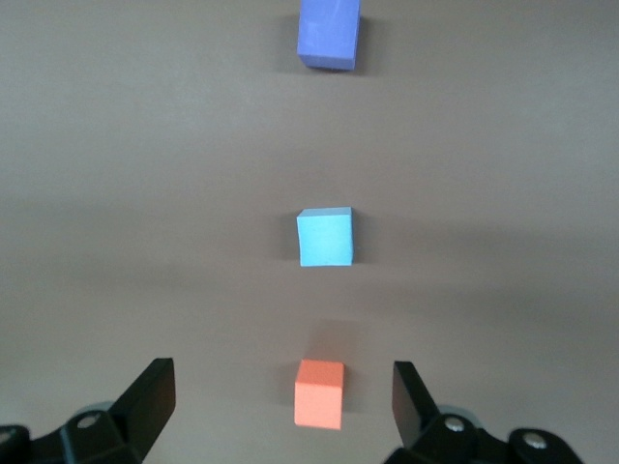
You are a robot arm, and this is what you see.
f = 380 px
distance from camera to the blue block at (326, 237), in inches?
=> The camera is 16.9 inches from the blue block at (326, 237).
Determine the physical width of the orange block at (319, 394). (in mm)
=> Around 63 millimetres, I'd say.
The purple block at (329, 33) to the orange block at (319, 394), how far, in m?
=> Best guess: 0.429 metres.
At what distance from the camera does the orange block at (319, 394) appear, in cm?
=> 48.5 centimetres from the camera.
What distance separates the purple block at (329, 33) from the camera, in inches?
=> 15.1 inches from the camera.
